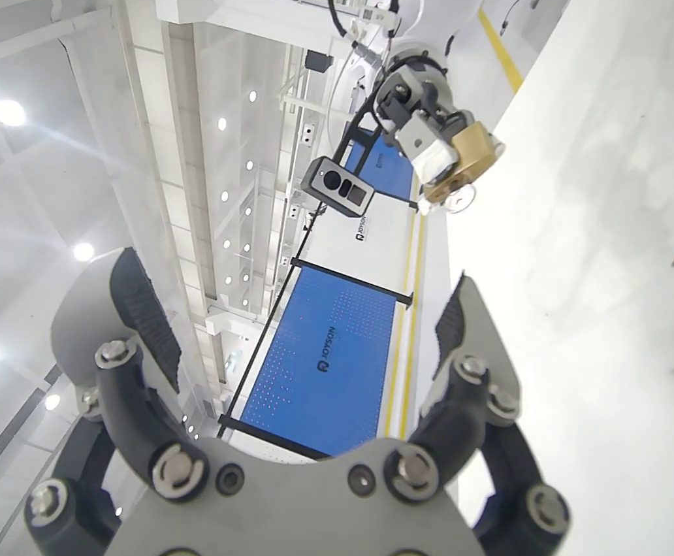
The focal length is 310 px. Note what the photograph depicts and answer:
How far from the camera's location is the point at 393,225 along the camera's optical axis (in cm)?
354.0

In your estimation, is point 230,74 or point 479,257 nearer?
point 479,257

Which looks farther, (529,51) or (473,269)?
(529,51)

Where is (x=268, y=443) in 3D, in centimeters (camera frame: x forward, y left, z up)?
(197.0, 43.4, -104.7)

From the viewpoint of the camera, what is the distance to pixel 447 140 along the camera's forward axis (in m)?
0.198

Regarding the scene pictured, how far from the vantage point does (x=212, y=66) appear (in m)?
3.801

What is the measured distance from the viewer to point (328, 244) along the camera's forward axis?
10.207 ft

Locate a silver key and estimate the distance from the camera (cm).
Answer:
[461,198], 19.4 cm

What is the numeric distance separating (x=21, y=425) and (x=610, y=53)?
4.823 meters

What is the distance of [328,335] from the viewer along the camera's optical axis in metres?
2.533

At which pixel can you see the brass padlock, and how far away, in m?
(467, 156), 0.181 m

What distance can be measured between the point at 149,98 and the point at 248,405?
11.749 feet

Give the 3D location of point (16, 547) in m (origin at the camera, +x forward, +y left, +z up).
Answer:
(2.959, 3.674, -3.162)

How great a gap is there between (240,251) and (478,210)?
5245 millimetres

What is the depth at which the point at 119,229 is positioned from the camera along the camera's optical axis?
3.724m

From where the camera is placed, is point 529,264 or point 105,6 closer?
point 529,264

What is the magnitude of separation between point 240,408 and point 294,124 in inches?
184.15

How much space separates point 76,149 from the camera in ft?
9.299

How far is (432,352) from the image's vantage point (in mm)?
2184
